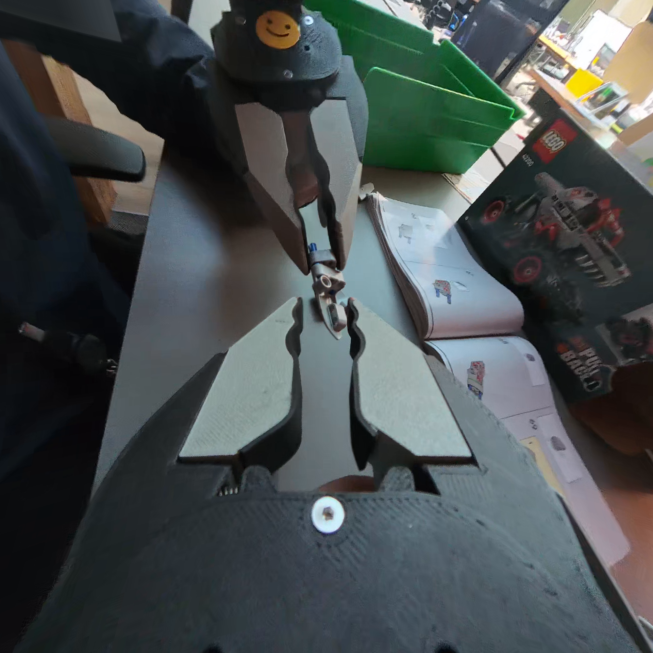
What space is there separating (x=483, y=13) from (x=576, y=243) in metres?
1.793

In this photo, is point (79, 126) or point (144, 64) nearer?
point (144, 64)

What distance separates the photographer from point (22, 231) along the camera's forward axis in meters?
0.175

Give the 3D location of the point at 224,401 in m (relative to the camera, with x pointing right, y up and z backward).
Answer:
(-0.029, -0.021, -0.077)

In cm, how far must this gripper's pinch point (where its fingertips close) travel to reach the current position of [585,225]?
27.4

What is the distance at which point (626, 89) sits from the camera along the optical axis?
144.6cm

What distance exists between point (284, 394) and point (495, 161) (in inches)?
27.31

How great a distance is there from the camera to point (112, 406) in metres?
0.149

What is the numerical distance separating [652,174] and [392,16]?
0.396 meters

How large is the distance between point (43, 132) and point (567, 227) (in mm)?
444

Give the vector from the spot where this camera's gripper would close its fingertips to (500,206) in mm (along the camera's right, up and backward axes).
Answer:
(208, 129, -175)

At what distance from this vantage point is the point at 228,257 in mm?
224

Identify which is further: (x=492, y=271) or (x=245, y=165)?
(x=492, y=271)

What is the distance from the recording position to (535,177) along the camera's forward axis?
29.1cm

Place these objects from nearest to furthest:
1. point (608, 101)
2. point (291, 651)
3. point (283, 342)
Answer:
point (291, 651), point (283, 342), point (608, 101)

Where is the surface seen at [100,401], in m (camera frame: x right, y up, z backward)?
(-0.182, -0.060, -0.221)

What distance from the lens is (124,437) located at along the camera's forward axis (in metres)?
0.145

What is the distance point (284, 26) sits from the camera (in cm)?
16.2

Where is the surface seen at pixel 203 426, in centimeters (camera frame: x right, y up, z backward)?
(-3.1, -2.5, -7.0)

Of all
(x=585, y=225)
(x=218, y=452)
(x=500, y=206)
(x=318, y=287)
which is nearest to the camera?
(x=218, y=452)

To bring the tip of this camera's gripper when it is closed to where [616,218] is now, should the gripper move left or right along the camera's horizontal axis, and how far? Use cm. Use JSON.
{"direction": "right", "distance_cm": 25.1}

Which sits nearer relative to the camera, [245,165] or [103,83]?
[245,165]

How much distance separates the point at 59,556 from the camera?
0.208 meters

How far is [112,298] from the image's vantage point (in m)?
0.245

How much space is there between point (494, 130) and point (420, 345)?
365mm

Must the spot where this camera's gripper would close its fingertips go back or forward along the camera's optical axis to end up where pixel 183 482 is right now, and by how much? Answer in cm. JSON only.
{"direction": "back", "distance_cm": 9.4}

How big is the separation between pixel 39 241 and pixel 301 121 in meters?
0.194
